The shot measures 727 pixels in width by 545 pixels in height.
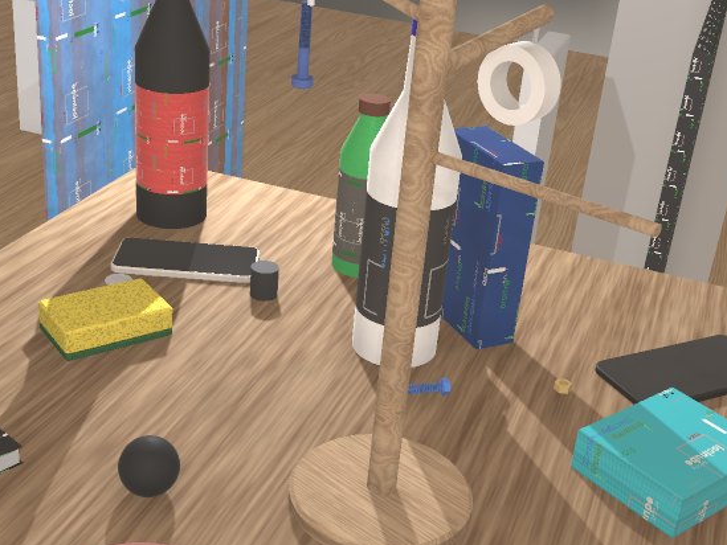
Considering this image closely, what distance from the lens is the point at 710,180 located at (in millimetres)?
2791

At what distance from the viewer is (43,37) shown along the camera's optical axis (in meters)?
1.986

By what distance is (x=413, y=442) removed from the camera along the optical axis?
2.682ft

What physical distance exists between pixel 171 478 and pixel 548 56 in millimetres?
381

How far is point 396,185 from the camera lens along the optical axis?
0.862 metres

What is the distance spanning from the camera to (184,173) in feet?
3.680

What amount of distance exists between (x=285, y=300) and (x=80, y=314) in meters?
0.200

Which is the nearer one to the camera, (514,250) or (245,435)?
(245,435)

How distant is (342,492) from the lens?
2.483 ft

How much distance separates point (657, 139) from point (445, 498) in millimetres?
2211

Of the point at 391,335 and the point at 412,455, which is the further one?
the point at 412,455

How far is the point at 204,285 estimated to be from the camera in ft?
3.414

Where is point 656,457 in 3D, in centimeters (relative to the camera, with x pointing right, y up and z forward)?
(21.4, -13.5, 79.1)

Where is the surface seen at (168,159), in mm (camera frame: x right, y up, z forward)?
(-201, 117, 1109)

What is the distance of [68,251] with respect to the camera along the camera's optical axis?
1.078m

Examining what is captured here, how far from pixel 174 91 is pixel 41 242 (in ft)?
0.670

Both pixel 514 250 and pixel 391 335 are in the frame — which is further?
pixel 514 250
